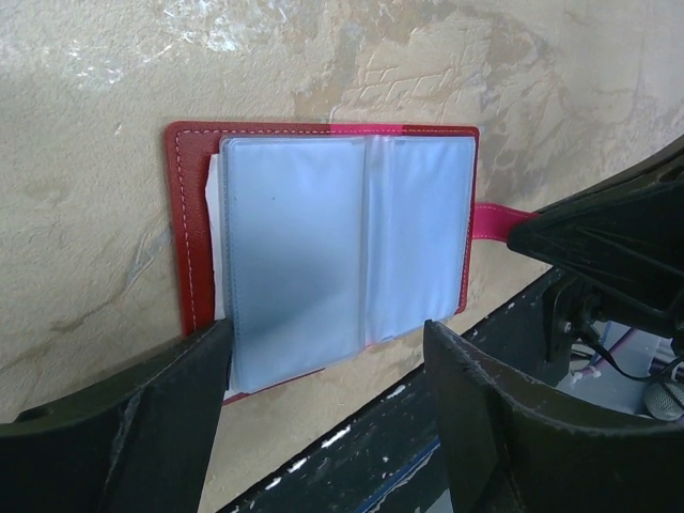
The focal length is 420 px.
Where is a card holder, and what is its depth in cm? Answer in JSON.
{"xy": [343, 243], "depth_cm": 16.6}
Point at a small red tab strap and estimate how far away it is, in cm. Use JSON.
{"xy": [495, 219], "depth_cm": 23.1}
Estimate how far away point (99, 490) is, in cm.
6.9
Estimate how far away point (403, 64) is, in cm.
17.6
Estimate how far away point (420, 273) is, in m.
0.20
